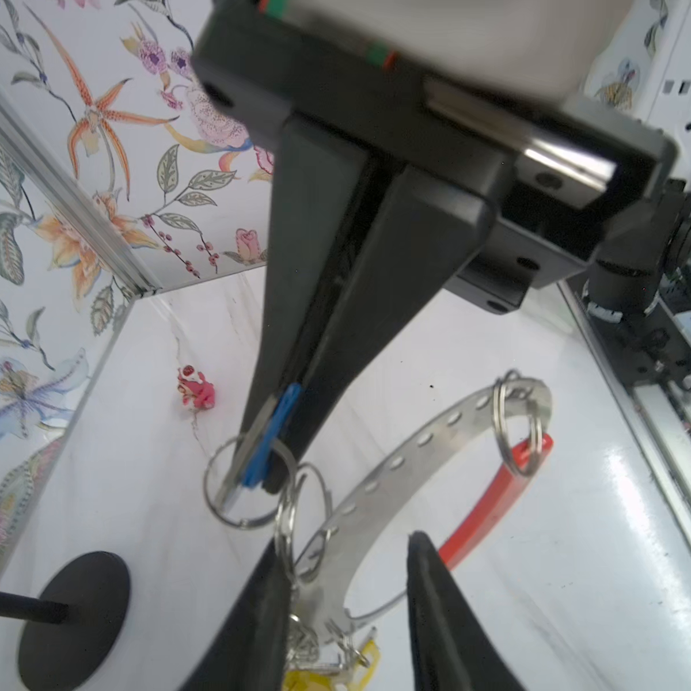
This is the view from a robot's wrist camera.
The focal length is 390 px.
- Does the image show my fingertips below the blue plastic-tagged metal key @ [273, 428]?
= yes
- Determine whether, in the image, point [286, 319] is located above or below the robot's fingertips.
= above
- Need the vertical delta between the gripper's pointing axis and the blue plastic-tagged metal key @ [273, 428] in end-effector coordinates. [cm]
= up 3.8
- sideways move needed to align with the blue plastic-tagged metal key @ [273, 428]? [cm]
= left 1.4
